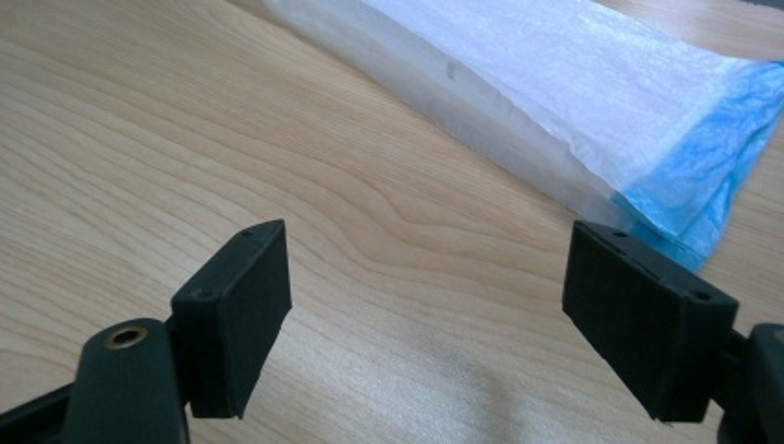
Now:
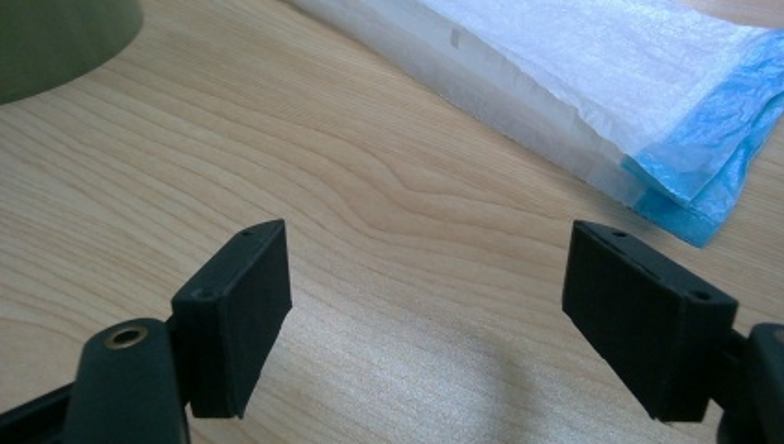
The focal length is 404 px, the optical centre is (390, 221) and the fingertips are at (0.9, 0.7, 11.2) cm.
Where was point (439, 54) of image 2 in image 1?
[435, 84]
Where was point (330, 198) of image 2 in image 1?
[328, 229]
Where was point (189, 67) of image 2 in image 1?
[191, 94]
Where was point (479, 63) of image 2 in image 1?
[474, 95]
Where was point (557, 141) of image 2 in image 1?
[549, 173]
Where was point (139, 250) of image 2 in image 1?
[141, 281]
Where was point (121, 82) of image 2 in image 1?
[123, 108]
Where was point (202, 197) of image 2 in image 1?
[203, 226]
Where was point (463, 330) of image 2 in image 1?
[456, 363]
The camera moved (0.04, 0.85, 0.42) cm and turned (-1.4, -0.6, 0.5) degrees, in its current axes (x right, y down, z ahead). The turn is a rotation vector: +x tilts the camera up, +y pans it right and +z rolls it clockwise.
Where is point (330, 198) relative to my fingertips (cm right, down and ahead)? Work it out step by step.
Match in image 1: (328, 229)
Lens distortion: small
With the camera's turn undone = (328, 229) rotated by (1.4, 0.6, -0.5) degrees = (332, 220)
Parallax in y = 220 - 198 = 22 px
Pixels from centre = 220 - 221 = -1 px
Depth = (focal length * move down - pixels from centre * move ahead) / parallax = (404 * 0.85 - (-1) * 0.42) / 22 = (343.4 - (-0.42)) / 22 = 343.82 / 22 = 15.6 cm
Right of the camera = (x - centre x) * depth / focal length = (330 - 390) * 15.6 / 404 = -2.3 cm
Down from the camera = (y - centre y) * depth / focal length = (198 - 221) * 15.6 / 404 = -0.9 cm
Offset = (right, down, depth) - fingertips = (-2.3, -0.9, 15.6) - (0.9, 0.7, 11.2) = (-3.2, -1.6, 4.4) cm
Between the fingers? no
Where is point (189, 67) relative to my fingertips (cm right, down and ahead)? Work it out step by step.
Match in image 1: (191, 94)
Lens distortion: small
With the camera's turn undone = (191, 94) rotated by (1.4, 0.6, -0.5) degrees = (194, 85)
Parallax in y = 85 - 67 = 18 px
Pixels from centre = 85 - 221 = -136 px
Depth = (focal length * move down - pixels from centre * move ahead) / parallax = (404 * 0.85 - (-136) * 0.42) / 18 = (343.4 - (-57.12)) / 18 = 400.52 / 18 = 22.3 cm
Right of the camera ~ -11.3 cm
Down from the camera ~ -8.5 cm
Offset = (right, down, depth) - fingertips = (-11.3, -8.5, 22.3) - (0.9, 0.7, 11.2) = (-12.2, -9.2, 11.1) cm
Between the fingers? no
